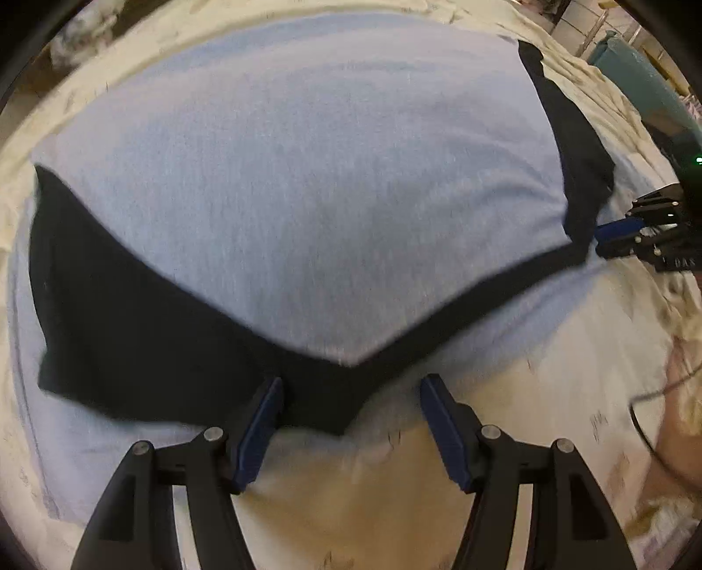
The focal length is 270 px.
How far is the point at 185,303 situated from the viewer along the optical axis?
0.122 metres

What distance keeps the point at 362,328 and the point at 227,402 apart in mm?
75

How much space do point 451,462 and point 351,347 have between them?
6.8cm

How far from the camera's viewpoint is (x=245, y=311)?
0.124 meters

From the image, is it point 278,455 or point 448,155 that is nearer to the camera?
point 278,455

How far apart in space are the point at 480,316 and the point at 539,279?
2.15 inches

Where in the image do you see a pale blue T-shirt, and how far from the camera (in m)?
(307, 166), 0.136 m

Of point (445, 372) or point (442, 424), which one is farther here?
point (445, 372)

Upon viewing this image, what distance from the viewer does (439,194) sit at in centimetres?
13.9

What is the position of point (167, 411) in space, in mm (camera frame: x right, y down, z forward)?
(-97, 57, 111)

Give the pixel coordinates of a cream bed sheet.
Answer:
(549, 394)

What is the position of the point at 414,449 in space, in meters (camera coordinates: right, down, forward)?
(0.031, 0.070, 0.115)

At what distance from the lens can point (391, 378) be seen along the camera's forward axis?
0.402ft

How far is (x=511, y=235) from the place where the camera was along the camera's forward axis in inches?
5.54

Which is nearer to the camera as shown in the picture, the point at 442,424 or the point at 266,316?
the point at 442,424

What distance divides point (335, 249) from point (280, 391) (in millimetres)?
71

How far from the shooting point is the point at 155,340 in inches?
4.64

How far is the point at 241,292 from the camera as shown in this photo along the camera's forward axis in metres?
0.124

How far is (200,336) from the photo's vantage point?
12.0 centimetres
